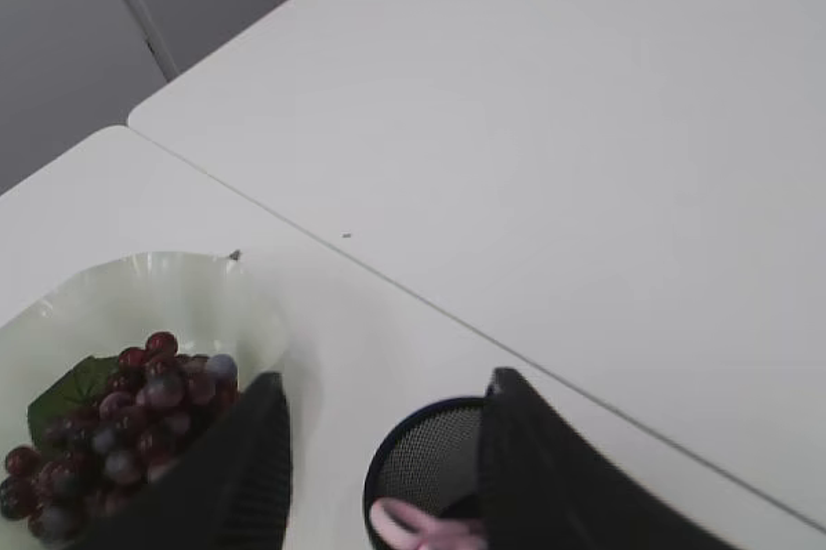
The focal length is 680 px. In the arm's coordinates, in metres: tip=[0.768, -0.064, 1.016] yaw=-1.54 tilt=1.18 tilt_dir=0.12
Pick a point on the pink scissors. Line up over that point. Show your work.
Pink scissors: at (449, 549)
Going straight down, the gripper lands: below the picture
Gap right in the picture ≈ -0.004 m
Gap up in the picture ≈ 0.021 m
Picture right, in the arm's axes = (cos(yaw), sin(yaw)) = (cos(-1.54), sin(-1.54)) = (0.031, -1.000)
Picture up, in the arm's axes = (-sin(yaw), cos(yaw)) = (1.000, 0.031)
Move = gap right × picture right + gap up × picture up = -0.004 × (0.031, -1.000) + 0.021 × (1.000, 0.031) = (0.021, 0.005) m
New position = tip + move = (0.768, -0.064) + (0.021, 0.005) = (0.789, -0.059) m
Distance to move = √(0.021² + 0.005²) = 0.022 m
Already lined up (within 0.02 m)? 0.022 ≥ 0.02, so no
